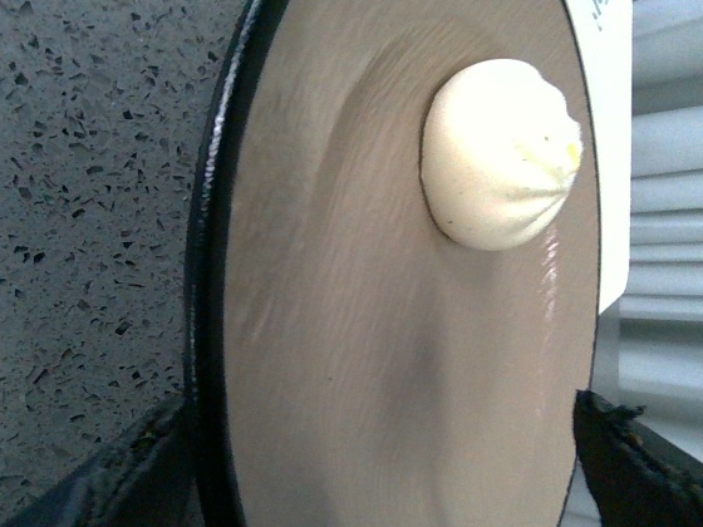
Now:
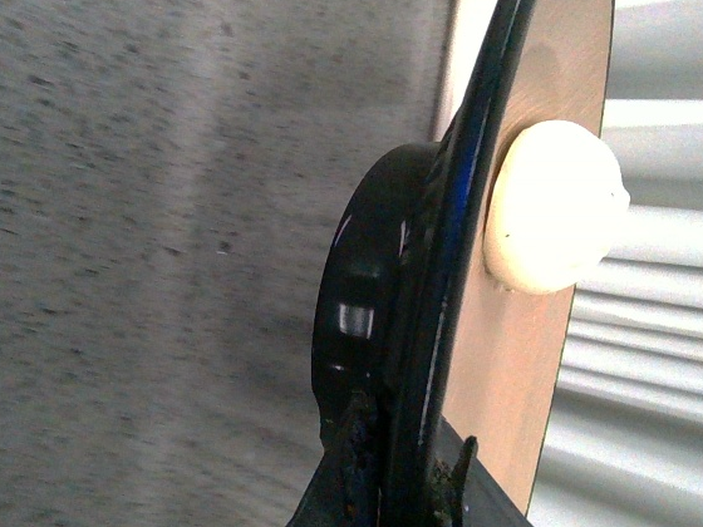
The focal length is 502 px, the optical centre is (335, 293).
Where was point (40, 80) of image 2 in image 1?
[131, 117]
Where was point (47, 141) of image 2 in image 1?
[149, 179]
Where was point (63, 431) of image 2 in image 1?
hidden
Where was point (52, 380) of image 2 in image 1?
hidden
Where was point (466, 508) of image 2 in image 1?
on the gripper
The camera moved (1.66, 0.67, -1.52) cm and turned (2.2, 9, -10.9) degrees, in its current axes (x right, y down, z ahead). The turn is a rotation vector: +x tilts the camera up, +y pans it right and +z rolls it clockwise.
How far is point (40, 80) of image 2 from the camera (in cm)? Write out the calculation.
Same point in image 1: (131, 117)
Lens distortion: small
With the camera's turn undone = (131, 117) rotated by (-2.2, -9, 10.9) degrees = (75, 81)
Disparity in x = 75 - 40 = 35 px
Pixels from centre = 75 - 335 = -260 px
Depth = (focal length · move right - pixels from centre · move ahead) / disparity = (502 · 1.66 - (-260) · (-1.52)) / 35 = (833.32 - 395.2) / 35 = 438.12 / 35 = 12.5 cm
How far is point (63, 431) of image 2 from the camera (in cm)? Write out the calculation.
Same point in image 1: hidden, so can't triangulate
Depth ≈ 13.6 cm
